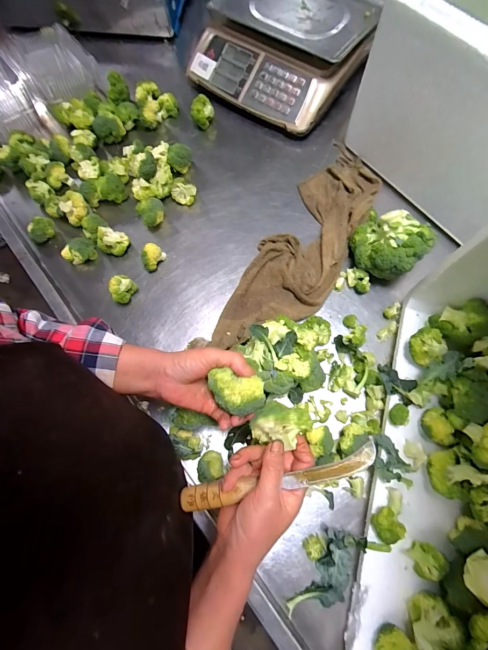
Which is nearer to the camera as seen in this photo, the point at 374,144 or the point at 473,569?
the point at 473,569

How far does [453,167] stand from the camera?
1.717 feet

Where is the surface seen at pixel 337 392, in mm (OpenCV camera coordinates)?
(156, 113, 517)

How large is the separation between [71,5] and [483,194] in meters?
0.99

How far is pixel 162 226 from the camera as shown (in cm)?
62.7

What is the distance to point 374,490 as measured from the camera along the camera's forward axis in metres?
0.43

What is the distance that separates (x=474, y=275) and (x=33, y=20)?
1154 millimetres

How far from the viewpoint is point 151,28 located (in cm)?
77.0

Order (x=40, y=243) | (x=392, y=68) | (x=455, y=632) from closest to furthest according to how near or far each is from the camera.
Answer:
(x=455, y=632) < (x=392, y=68) < (x=40, y=243)

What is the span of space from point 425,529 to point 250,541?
28.5cm

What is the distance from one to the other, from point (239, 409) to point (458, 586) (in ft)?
1.13

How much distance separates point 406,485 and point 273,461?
24.7 centimetres

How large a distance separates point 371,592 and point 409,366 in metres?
0.31

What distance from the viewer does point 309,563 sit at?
439 mm

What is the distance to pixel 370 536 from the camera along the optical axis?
415 millimetres

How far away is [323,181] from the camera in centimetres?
65.0

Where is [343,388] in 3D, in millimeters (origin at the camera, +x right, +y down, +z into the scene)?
(161, 103, 505)

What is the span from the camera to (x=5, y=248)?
142.9cm

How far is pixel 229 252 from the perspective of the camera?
2.007 feet

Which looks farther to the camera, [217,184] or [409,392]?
[217,184]

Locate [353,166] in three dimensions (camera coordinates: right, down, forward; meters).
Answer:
(0.232, -0.333, 0.656)

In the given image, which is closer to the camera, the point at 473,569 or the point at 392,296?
the point at 473,569

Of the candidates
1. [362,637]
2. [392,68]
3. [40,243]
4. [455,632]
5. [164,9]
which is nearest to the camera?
[455,632]
